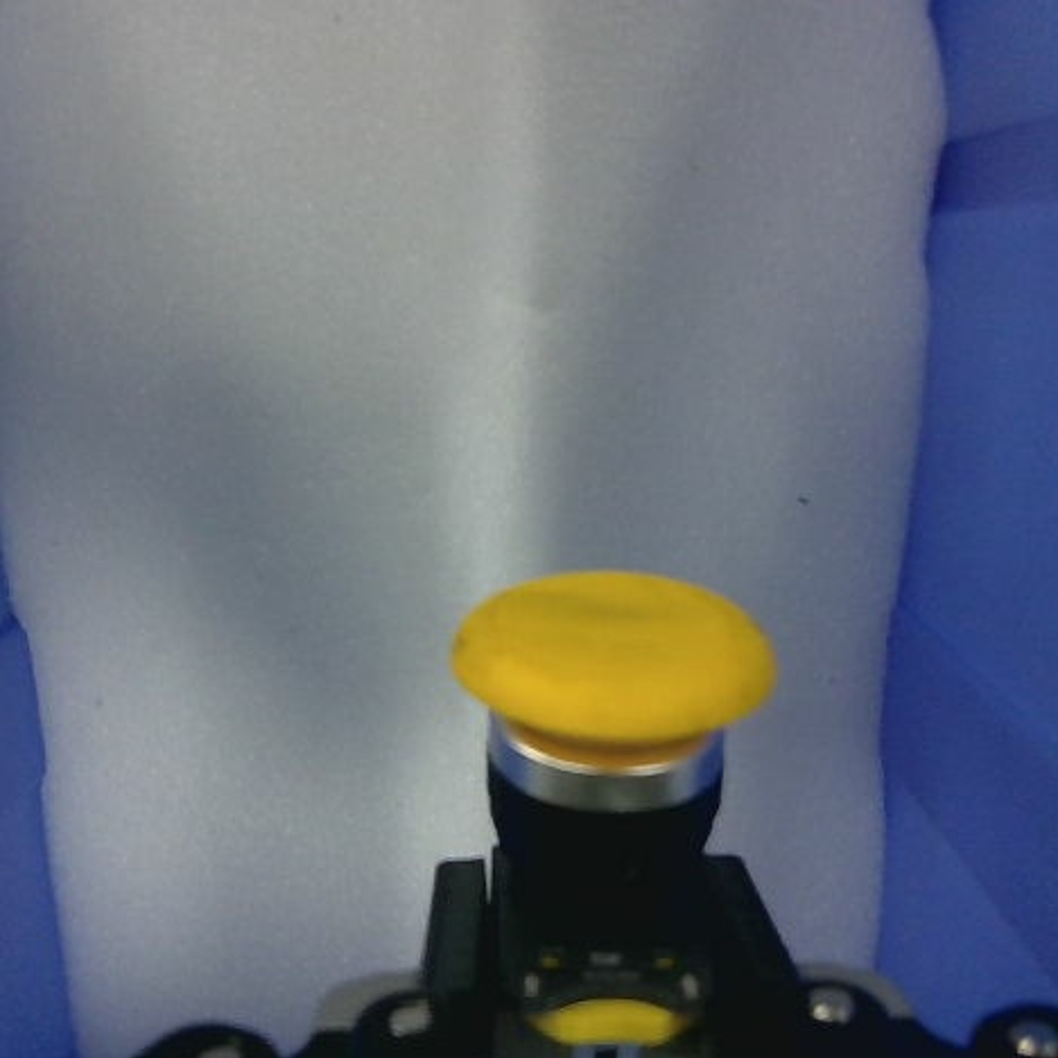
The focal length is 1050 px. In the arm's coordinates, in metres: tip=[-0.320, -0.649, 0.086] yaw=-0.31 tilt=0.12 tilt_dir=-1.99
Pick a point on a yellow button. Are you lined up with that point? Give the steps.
Yellow button: pixel (616, 679)
Where the gripper would land: (571, 741)
Gap right in the picture: about 0.002 m
Gap up in the picture: about 0.048 m
Picture right, in the arm's axes = (cos(yaw), sin(yaw)) = (cos(-0.31), sin(-0.31)) = (0.952, -0.305)
Picture up, in the arm's axes = (-sin(yaw), cos(yaw)) = (0.305, 0.952)
Move = gap right * picture right + gap up * picture up = 0.002 * (0.952, -0.305) + 0.048 * (0.305, 0.952) = (0.017, 0.045) m
New position = tip + move = (-0.320, -0.649) + (0.017, 0.045) = (-0.303, -0.604) m
Distance to move = sqrt(0.017^2 + 0.045^2) = 0.048 m
Lined up (within 0.02 m)? 0.048 >= 0.02, so no
